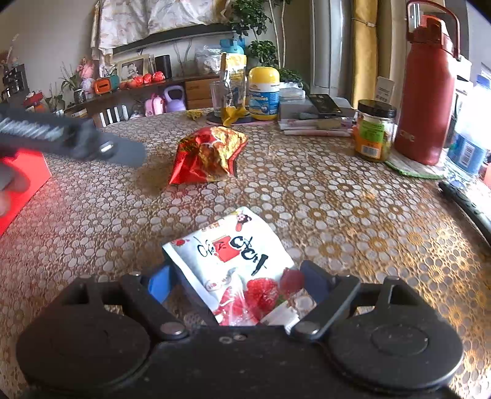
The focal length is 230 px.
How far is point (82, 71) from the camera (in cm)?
137.8
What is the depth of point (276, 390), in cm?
3.7
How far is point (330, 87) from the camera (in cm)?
128.8
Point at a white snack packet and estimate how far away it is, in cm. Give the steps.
Position in the image: (233, 254)
Endpoints: (207, 226), (271, 311)
Apparent size = √((271 - 207)² + (311 - 226)²) = 106 px
Real size ≈ 5.9 cm
Distance = focal length × real size / apparent size = 230 × 5.9 / 106 = 12.8 cm
